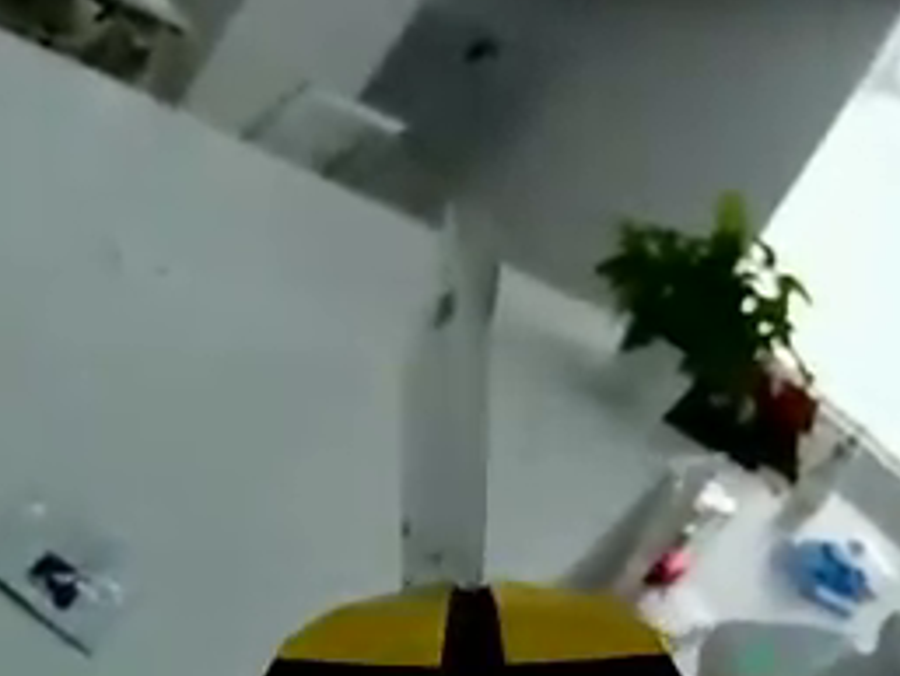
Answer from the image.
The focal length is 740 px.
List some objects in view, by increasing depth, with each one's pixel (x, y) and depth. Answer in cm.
1. blue plastic object: [828, 572], 80.4 cm
2. green potted plant: [719, 295], 110.8 cm

